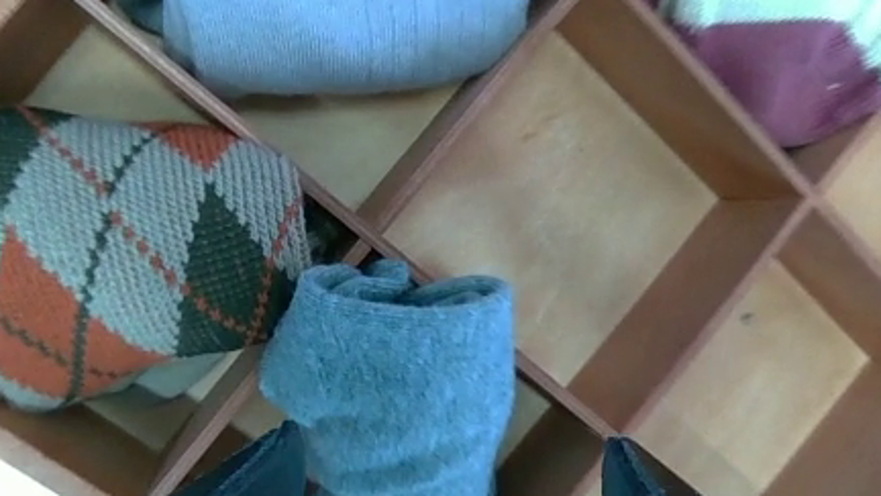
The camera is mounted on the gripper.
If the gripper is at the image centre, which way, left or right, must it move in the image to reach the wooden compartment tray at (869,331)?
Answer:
Right.
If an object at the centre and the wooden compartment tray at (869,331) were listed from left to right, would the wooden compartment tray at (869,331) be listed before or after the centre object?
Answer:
After.
